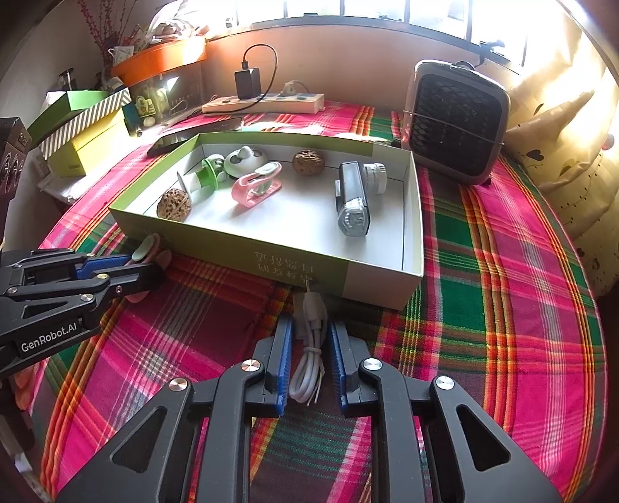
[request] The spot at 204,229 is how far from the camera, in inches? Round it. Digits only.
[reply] 5
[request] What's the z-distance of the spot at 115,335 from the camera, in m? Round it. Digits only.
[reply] 0.12
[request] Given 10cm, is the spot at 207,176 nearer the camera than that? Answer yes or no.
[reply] no
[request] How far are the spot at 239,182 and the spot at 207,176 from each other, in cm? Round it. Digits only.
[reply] 4
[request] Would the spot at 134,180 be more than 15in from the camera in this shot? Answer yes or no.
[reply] no
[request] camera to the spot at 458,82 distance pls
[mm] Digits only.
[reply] 150
